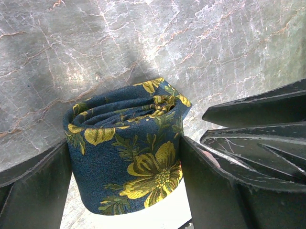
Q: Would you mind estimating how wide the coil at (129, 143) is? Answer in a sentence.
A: The coil at (129, 143) is approximately 0.068 meters in width.
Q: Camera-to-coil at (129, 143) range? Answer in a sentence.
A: In this image, the depth of the coil at (129, 143) is roughly 0.112 meters.
